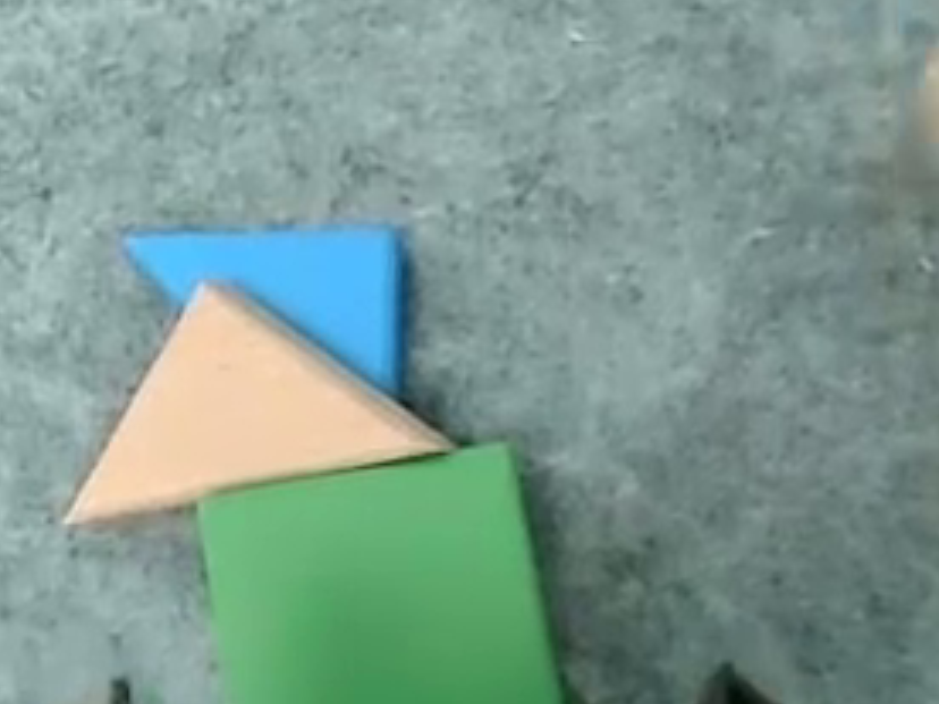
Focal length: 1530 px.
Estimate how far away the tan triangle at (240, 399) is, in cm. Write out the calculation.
Physical size ≈ 2.1 cm
Edge pixels: (217, 288), (258, 481)
Size in pixels = sqrt((258 - 217)^2 + (481 - 288)^2) = 197 px
Depth = focal length * physical size / size in pixels = 1530 * 2.1 / 197 = 16.3 cm
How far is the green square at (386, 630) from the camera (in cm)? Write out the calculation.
Physical size ≈ 3.2 cm
Edge pixels: (222, 660), (543, 603)
Size in pixels = sqrt((543 - 222)^2 + (660 - 603)^2) = 326 px
Depth = focal length * physical size / size in pixels = 1530 * 3.2 / 326 = 15.0 cm
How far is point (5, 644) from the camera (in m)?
0.168
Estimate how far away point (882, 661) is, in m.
0.150
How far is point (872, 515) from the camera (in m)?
0.154
